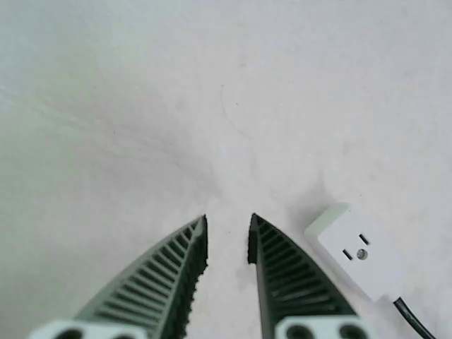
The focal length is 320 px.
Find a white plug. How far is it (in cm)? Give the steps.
Location: (358, 251)
Edges: (322, 214), (400, 292)
Apparent size = sqrt((400 - 322)^2 + (292 - 214)^2) = 110 px
True size ≈ 5.4 cm
Depth = focal length * true size / apparent size = 320 * 5.4 / 110 = 15.7 cm
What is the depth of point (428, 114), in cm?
17.4
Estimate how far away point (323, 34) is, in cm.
17.4
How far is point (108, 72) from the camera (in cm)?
17.2
